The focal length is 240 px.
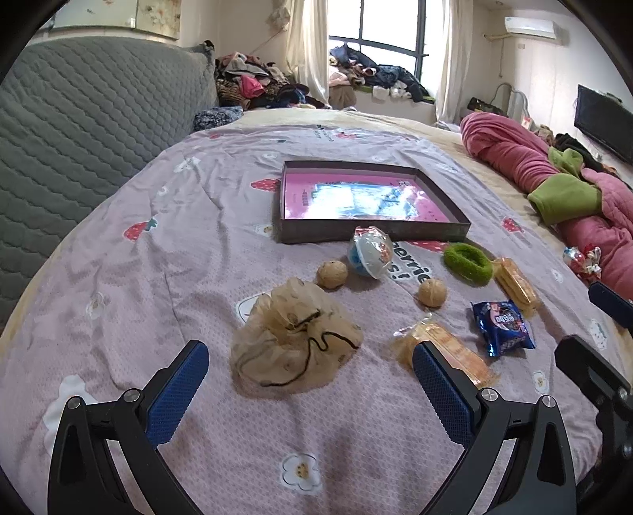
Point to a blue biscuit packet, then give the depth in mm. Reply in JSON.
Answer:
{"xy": [503, 324], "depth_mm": 187}

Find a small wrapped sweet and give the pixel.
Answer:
(582, 260)

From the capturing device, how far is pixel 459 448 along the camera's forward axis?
0.126 m

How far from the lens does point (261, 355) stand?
167 millimetres

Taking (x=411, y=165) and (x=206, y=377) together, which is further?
(x=411, y=165)

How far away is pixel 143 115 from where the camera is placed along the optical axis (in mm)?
572

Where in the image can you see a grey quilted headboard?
(79, 131)

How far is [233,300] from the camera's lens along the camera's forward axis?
9.22 inches

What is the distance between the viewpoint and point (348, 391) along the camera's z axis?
0.564 ft

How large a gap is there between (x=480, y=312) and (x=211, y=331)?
270mm

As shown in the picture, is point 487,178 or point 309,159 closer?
point 309,159

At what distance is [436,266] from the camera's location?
0.954 ft

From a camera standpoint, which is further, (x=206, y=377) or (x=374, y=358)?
(x=374, y=358)

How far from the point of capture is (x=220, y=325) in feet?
0.692

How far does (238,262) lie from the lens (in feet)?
0.915

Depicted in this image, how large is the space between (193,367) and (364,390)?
13.2 cm

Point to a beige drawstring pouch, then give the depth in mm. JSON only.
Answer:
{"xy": [294, 349], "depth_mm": 168}

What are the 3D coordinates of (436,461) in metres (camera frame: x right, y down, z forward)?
(0.091, 0.139, 0.122)

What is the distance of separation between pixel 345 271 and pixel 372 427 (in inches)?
6.14

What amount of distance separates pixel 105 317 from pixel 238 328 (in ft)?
0.533

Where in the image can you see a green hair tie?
(468,263)

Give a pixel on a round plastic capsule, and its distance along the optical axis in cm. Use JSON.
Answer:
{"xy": [370, 251], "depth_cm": 25.1}

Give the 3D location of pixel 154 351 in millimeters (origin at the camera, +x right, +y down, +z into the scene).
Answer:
(-148, 74, 185)
